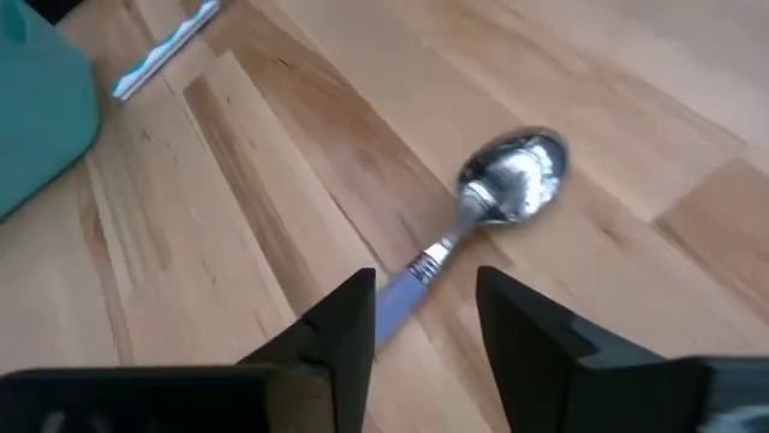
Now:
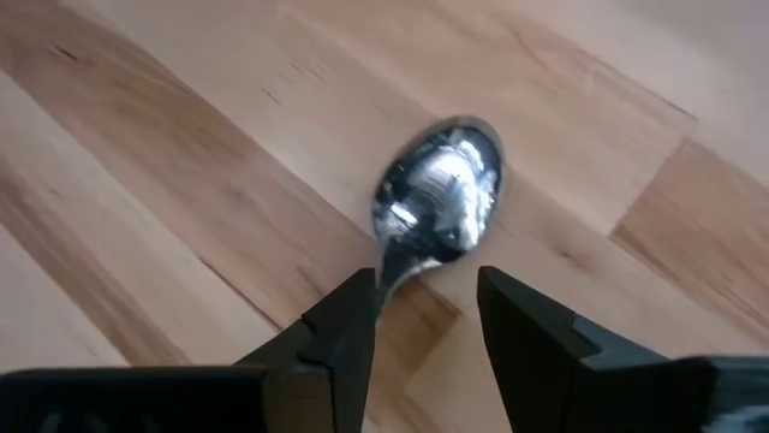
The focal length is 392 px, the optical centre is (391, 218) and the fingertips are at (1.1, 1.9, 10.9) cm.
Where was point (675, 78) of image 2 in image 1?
[732, 112]
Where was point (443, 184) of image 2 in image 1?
[513, 175]
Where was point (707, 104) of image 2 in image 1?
[760, 133]
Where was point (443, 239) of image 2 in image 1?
[506, 211]
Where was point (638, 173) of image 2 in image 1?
[686, 180]
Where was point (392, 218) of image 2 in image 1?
[468, 190]
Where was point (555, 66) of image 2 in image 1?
[626, 95]
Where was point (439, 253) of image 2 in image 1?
[501, 218]
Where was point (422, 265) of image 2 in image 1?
[488, 218]
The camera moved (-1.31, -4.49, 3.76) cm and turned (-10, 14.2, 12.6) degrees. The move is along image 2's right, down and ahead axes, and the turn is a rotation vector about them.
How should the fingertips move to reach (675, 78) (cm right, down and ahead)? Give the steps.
In image 1: (732, 112)
Lens distortion: small
Corrected for the turn = (732, 112) rotated by (10, -14.2, -12.6) degrees = (573, 0)
Parallax in x = 573 - 675 = -102 px
Pixels from centre = 573 - 391 = 182 px
Depth = (focal length · move right - pixels from centre · move ahead) / parallax = (392 · (-1.31) - 182 · 3.76) / (-102) = (-513.52 - 684.32) / (-102) = -1197.84 / (-102) = 11.7 cm
Right of the camera ≈ 8.6 cm
Down from the camera ≈ -4.3 cm
Offset = (right, down, depth) - fingertips = (8.6, -4.3, 11.7) - (1.1, 1.9, 10.9) = (7.5, -6.2, 0.8) cm
Between the fingers? no
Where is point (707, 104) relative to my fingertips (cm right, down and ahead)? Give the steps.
In image 1: (760, 133)
Lens distortion: small
Corrected for the turn = (760, 133) rotated by (10, -14.2, -12.6) degrees = (596, 17)
Parallax in x = 596 - 707 = -111 px
Pixels from centre = 596 - 391 = 205 px
Depth = (focal length · move right - pixels from centre · move ahead) / parallax = (392 · (-1.31) - 205 · 3.76) / (-111) = (-513.52 - 770.8) / (-111) = -1284.32 / (-111) = 11.6 cm
Right of the camera = (x - centre x) · depth / focal length = (707 - 391) · 11.6 / 392 = 9.4 cm
Down from the camera = (y - centre y) · depth / focal length = (104 - 218) · 11.6 / 392 = -3.4 cm
Offset = (right, down, depth) - fingertips = (9.4, -3.4, 11.6) - (1.1, 1.9, 10.9) = (8.3, -5.3, 0.7) cm
Between the fingers? no
